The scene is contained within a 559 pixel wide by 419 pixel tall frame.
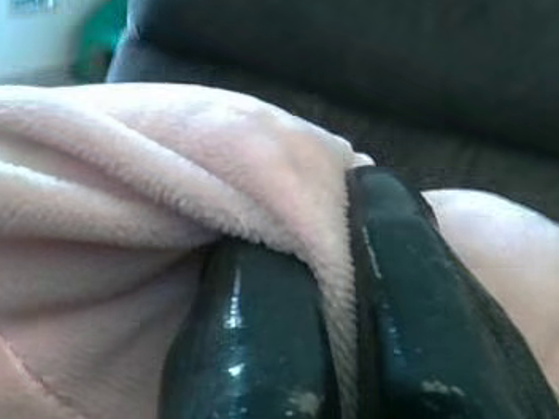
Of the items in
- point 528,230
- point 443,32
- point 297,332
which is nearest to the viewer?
point 297,332

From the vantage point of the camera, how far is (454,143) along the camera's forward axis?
632 millimetres

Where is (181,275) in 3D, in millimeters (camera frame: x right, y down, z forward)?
(-12, 8, 78)

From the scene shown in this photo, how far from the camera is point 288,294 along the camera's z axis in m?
0.063

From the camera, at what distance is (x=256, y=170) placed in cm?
7.3

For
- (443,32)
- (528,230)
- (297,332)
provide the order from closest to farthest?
(297,332) < (528,230) < (443,32)

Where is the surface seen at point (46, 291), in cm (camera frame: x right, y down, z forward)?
(-2.9, 1.0, 7.7)

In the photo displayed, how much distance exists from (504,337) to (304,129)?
0.121ft

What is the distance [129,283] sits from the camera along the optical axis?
0.078 meters

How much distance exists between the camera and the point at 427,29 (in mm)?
600

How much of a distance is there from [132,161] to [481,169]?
59.0 cm

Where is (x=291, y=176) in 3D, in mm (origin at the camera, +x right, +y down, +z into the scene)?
(1, -4, 74)

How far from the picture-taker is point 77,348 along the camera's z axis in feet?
0.255

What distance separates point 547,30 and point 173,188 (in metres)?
0.580

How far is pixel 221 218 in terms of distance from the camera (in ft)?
0.234

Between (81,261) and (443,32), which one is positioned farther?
(443,32)

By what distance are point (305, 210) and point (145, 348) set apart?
0.027 meters

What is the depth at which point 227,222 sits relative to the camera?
7.1 centimetres

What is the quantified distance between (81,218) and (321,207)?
2.8 centimetres

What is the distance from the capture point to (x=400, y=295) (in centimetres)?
6.2

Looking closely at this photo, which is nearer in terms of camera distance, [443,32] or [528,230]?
[528,230]
